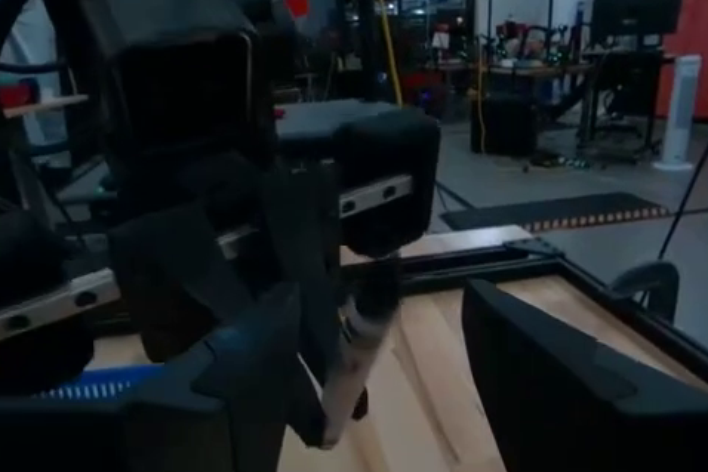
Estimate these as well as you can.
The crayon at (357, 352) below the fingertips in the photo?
yes
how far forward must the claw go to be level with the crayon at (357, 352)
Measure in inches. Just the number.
0.6
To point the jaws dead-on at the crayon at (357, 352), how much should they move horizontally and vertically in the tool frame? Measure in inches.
0.2 to the left and 1.0 down
